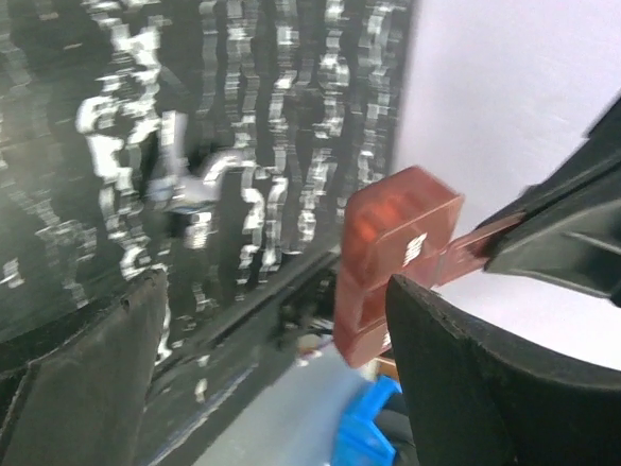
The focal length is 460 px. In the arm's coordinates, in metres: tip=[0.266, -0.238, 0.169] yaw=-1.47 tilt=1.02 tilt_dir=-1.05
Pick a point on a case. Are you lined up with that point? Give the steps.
Case: at (392, 256)
Spot straight below the gripper: (9, 171)
Error right in the image ≈ 0.025 m
Error up in the image ≈ 0.008 m (as if seen from straight overhead; perspective puts the point's pixel below the landing spot)
Image right, in the arm's axes = (cos(yaw), sin(yaw)) = (cos(-1.47), sin(-1.47)) = (0.101, -0.995)
Image up, in the arm's axes = (-sin(yaw), cos(yaw)) = (0.995, 0.101)
Move = error right × image right + error up × image up = 0.025 × (0.101, -0.995) + 0.008 × (0.995, 0.101) = (0.010, -0.024) m
Target = tip + move = (0.266, -0.238) + (0.010, -0.024) = (0.276, -0.262) m
Length of the move = √(0.010² + (-0.024)²) = 0.026 m
Lined up (within 0.02 m)? 0.026 ≥ 0.02, so no
